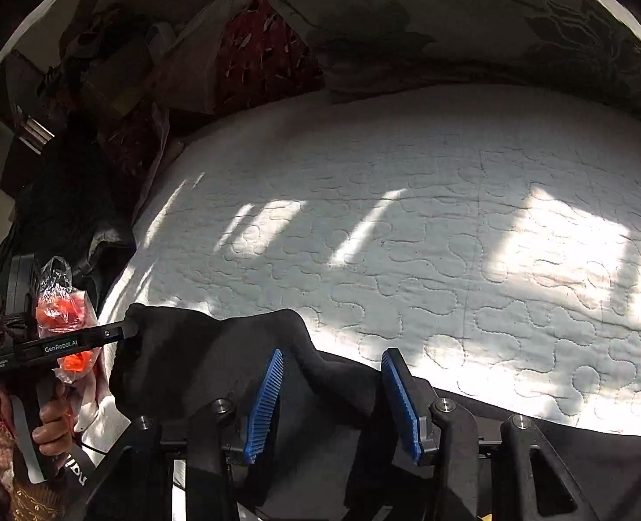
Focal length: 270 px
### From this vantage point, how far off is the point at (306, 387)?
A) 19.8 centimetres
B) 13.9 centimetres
B)

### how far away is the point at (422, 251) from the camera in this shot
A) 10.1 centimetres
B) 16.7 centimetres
B)

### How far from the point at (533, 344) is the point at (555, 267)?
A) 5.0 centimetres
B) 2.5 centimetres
A)

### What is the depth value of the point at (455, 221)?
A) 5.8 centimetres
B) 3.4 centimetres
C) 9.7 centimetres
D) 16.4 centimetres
D)

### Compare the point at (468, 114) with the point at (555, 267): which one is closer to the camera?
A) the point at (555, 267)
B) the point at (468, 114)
A)

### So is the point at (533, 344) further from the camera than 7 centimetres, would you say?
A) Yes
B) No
A)

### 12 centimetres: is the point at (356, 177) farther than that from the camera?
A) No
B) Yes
B)

